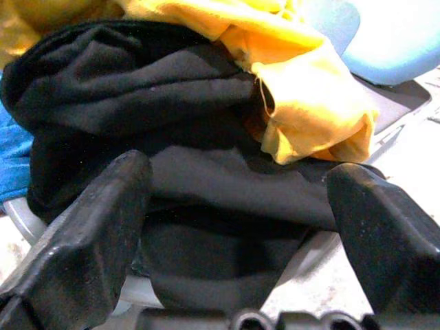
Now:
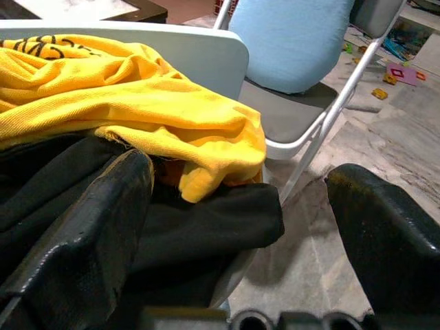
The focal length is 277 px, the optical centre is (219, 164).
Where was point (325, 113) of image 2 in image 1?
[411, 114]
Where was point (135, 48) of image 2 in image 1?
out of view
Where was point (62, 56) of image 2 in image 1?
out of view
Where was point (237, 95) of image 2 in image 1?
hidden
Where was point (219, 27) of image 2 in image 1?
out of view
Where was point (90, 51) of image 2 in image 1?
out of view
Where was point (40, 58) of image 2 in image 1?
out of view
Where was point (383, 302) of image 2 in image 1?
on the gripper
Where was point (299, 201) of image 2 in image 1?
hidden
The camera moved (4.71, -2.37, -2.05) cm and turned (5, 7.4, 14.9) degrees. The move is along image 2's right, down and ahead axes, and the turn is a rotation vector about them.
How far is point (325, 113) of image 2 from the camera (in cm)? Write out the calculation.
In image 1: (411, 114)
Lens distortion: small
Corrected for the turn = (411, 114) rotated by (-5, -7.4, -14.9) degrees = (346, 102)
Parallax in x = 346 − 325 = 21 px
Pixels from centre = 346 − 219 = 127 px
Depth = (focal length × move right − pixels from centre × move ahead) ÷ parallax = (277 × 4.71 − 127 × (-2.05)) ÷ 21 = (1304.67 − (-260.35)) ÷ 21 = 1565.02 ÷ 21 = 74.5 cm
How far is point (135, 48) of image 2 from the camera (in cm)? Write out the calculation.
In image 1: out of view, so can't triangulate
Depth by eye ≈ 29.6 cm
